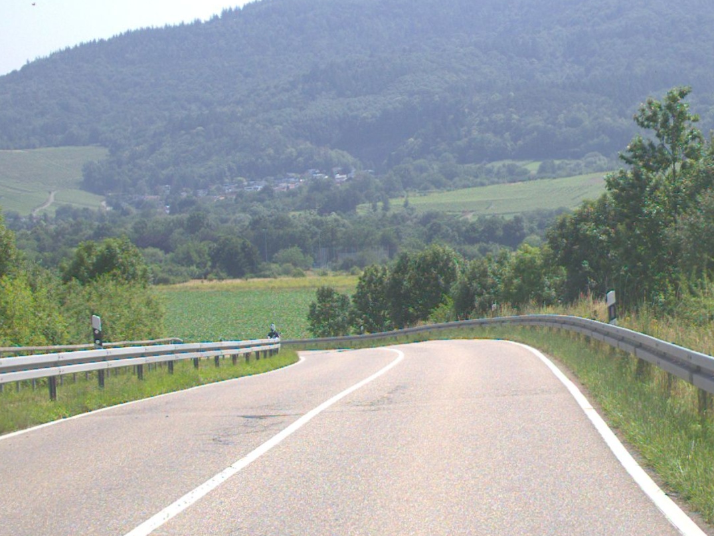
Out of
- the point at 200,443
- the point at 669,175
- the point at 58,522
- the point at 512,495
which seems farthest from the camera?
the point at 669,175

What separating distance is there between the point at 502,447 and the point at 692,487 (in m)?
4.17

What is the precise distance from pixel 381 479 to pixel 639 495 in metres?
2.44

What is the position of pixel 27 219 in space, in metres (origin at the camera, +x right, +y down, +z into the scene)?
(-8.84, -1.29, 61.45)

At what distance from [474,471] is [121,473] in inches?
112

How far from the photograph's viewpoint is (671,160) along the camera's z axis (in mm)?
59715

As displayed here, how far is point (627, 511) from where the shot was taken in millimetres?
13603

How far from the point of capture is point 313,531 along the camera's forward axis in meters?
13.0

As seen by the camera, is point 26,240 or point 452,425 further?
point 26,240

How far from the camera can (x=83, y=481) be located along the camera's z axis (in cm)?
1706

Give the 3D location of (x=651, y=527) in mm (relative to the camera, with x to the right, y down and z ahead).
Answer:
(1650, 1446, 12689)

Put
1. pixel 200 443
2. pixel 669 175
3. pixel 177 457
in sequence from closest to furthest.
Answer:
pixel 177 457
pixel 200 443
pixel 669 175

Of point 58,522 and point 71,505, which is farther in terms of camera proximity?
point 71,505

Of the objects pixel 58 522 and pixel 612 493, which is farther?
pixel 612 493

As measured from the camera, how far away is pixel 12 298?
58058mm

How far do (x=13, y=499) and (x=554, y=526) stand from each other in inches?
166

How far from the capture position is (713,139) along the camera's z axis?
200 feet

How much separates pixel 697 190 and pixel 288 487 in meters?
45.6

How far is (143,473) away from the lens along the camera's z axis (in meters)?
17.6

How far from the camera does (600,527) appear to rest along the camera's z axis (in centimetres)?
1272

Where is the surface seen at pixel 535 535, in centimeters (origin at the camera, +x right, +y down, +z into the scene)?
(97, 145, 1240)

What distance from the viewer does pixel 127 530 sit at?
13163mm

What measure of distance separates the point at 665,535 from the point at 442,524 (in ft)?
4.87
